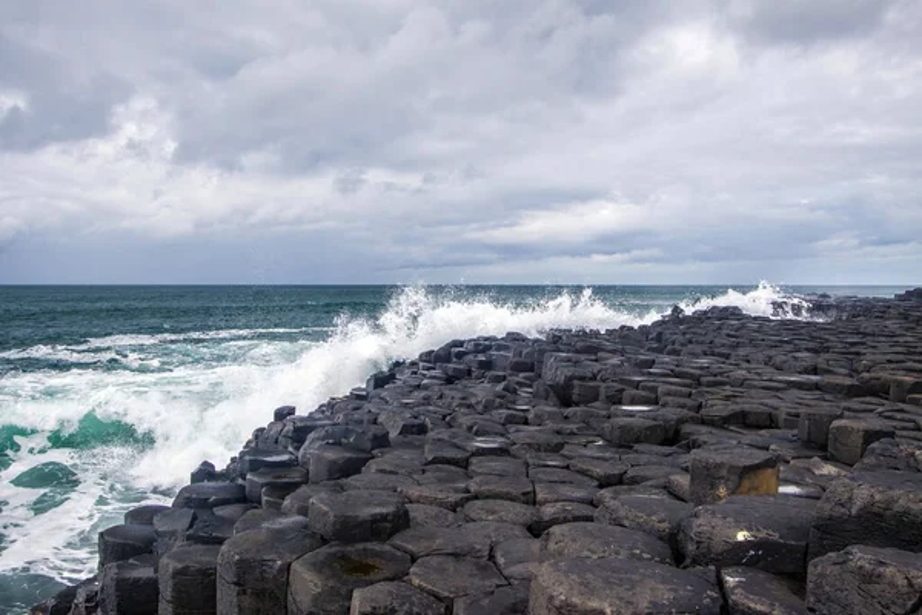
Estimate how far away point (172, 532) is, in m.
4.719
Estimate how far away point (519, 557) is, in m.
3.557
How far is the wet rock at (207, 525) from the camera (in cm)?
449.0
